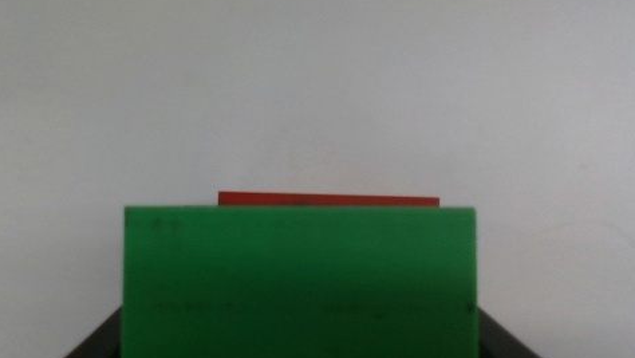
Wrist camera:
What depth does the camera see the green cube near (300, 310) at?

83 millimeters

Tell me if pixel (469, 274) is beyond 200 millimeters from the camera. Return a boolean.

False

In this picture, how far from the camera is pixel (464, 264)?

86 millimeters

